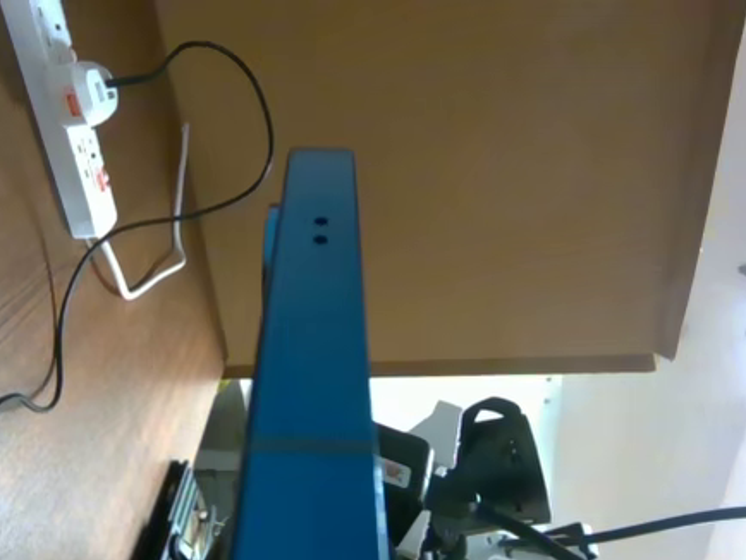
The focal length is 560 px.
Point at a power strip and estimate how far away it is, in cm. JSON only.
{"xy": [73, 100], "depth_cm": 45.1}
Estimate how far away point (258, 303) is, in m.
1.008
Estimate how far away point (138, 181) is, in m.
0.688
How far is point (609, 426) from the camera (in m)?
3.037
